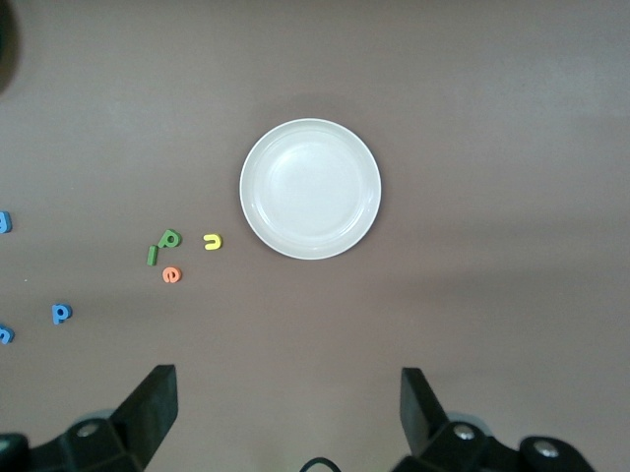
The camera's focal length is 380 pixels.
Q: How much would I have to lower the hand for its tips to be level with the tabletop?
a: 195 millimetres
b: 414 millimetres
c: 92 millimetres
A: b
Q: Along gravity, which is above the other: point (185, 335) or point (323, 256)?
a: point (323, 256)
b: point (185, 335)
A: a
